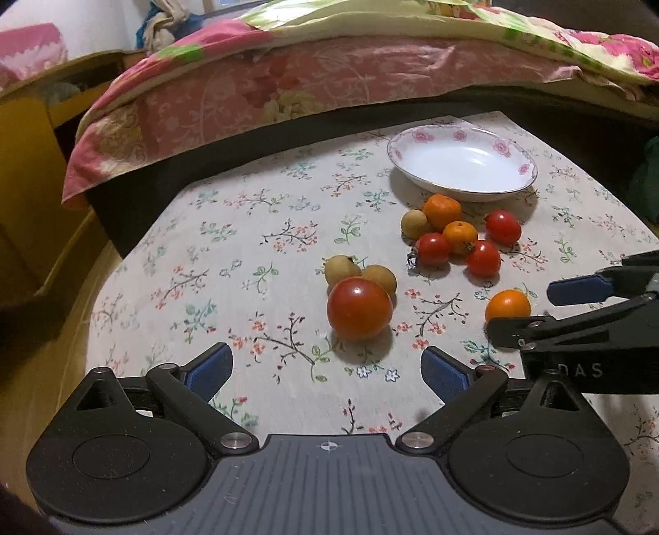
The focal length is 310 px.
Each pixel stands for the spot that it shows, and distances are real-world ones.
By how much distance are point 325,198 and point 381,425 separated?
0.796 feet

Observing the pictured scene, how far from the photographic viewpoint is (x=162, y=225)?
0.35 meters

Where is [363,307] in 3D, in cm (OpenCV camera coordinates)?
(2.2, 2.0, 18.1)

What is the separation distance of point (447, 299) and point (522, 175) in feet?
0.65

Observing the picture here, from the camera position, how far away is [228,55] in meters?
0.33

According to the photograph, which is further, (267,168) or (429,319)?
(267,168)

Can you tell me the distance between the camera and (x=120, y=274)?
1.025 feet

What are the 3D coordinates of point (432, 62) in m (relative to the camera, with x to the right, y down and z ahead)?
(0.161, -0.323, 0.364)

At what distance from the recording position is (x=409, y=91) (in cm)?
38.5

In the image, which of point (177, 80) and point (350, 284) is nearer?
point (350, 284)

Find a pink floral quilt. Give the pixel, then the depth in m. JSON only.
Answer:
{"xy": [288, 86], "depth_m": 0.363}

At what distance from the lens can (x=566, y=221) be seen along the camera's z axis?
0.812ft

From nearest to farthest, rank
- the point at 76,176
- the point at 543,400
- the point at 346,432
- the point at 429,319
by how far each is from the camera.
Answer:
the point at 543,400 → the point at 346,432 → the point at 429,319 → the point at 76,176

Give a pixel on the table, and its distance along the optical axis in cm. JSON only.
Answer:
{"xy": [246, 255], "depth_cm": 27.9}

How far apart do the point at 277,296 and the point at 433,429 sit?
7.54 inches

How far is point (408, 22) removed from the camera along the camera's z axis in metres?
0.34

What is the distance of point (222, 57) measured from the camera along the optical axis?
0.33m

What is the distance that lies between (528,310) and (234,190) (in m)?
0.35

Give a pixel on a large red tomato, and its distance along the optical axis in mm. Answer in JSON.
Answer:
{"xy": [359, 308], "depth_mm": 181}

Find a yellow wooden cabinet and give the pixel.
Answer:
(24, 164)

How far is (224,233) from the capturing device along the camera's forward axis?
0.31 metres
